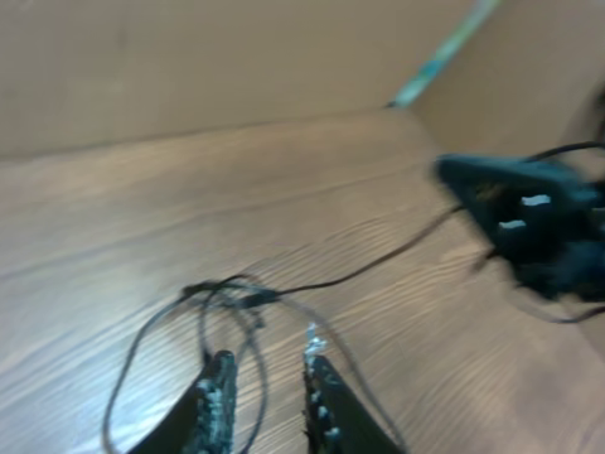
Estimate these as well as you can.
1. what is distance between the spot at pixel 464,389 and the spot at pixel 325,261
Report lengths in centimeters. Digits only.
29.8
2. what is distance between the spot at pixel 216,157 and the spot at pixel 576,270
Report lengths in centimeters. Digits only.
55.5
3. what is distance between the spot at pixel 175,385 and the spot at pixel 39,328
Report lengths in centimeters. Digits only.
16.6
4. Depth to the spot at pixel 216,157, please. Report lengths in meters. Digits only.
0.690
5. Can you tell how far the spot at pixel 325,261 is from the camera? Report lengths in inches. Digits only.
26.6
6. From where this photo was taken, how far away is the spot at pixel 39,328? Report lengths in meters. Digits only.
0.439
